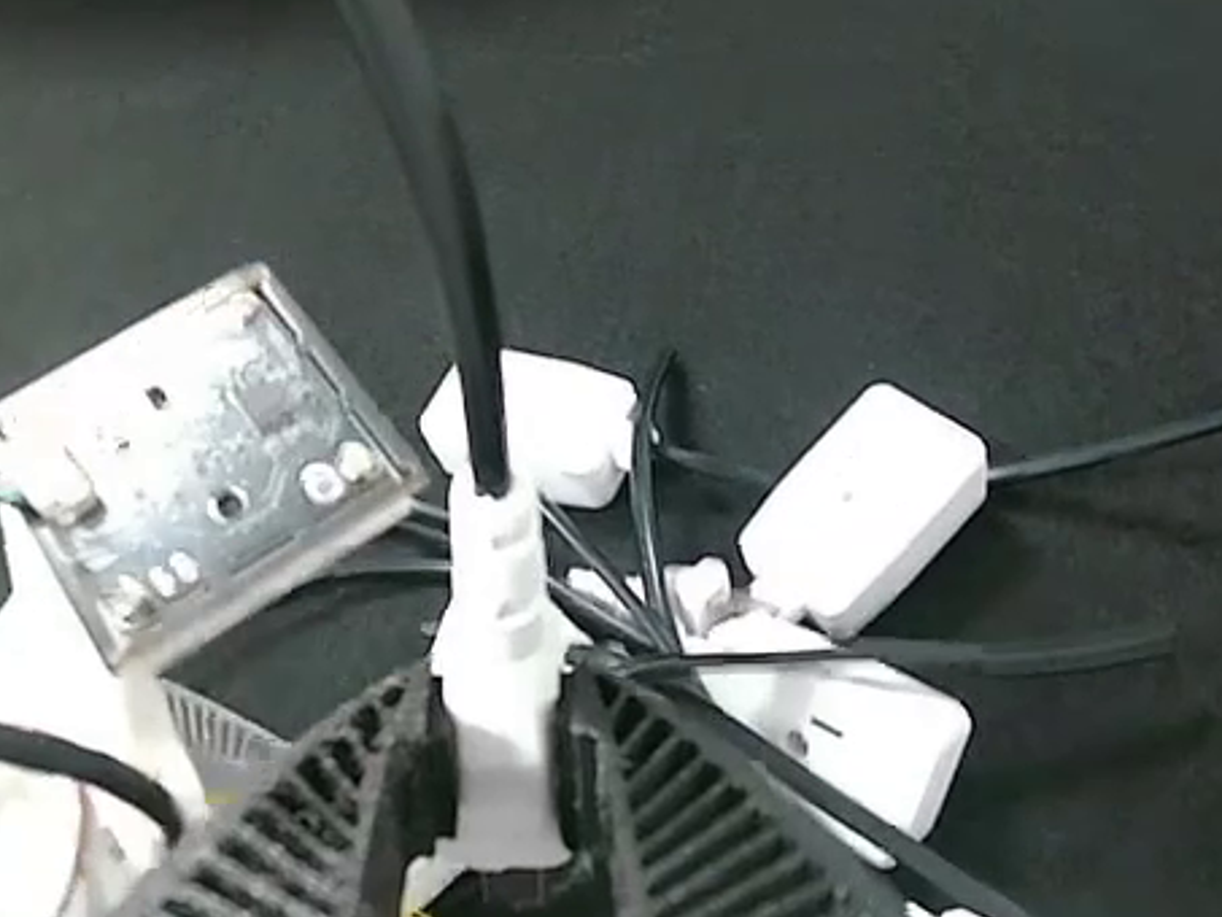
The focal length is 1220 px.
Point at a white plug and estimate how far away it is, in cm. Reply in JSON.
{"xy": [872, 503], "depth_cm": 24.9}
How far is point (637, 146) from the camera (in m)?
0.358
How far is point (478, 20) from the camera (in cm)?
41.3
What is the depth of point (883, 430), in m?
0.256
